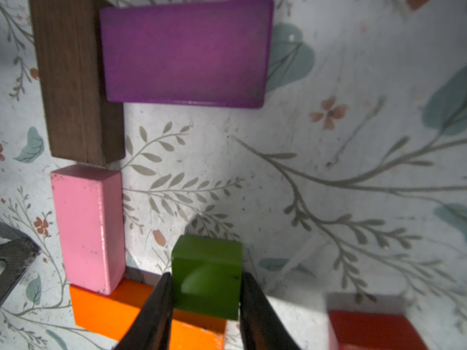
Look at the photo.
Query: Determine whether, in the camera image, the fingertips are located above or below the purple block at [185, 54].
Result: The fingertips appear below the purple block at [185, 54] in the camera image.
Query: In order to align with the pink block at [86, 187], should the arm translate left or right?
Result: Left for the pink block at [86, 187].
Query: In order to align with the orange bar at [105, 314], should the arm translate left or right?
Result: Left for the orange bar at [105, 314].
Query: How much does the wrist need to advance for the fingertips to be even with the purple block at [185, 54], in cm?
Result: Roughly 1.1 centimeters ahead of the tips.
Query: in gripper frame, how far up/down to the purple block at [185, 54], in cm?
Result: Shift 9.1 centimeters up.
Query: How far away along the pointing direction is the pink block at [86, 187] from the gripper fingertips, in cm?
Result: Roughly 1.4 centimeters ahead of the tips.
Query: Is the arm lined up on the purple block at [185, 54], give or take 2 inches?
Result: No
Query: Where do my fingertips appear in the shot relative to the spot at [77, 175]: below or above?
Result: In the shot, the fingertips are below the spot at [77, 175].
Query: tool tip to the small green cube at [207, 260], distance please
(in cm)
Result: approx 2.1 centimeters
